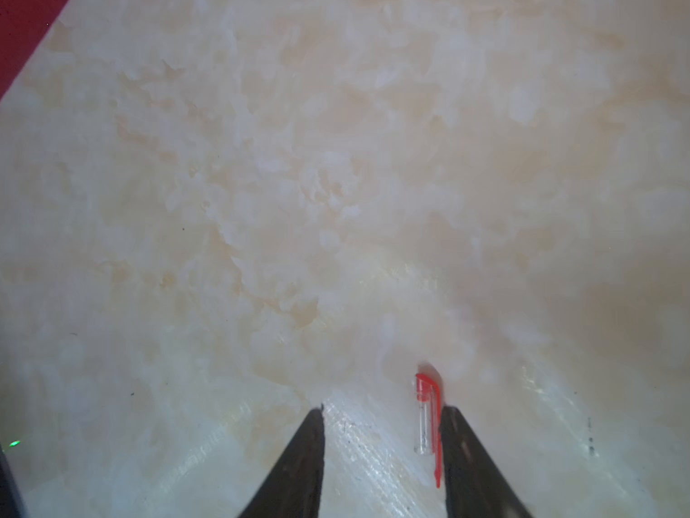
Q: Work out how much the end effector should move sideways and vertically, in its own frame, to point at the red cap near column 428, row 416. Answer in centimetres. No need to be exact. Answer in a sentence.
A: Move 3 cm to the right and 6 cm down.
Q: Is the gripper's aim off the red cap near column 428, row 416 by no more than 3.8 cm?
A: No.
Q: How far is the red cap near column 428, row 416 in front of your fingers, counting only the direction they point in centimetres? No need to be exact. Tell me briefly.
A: 5 cm along the approach axis.
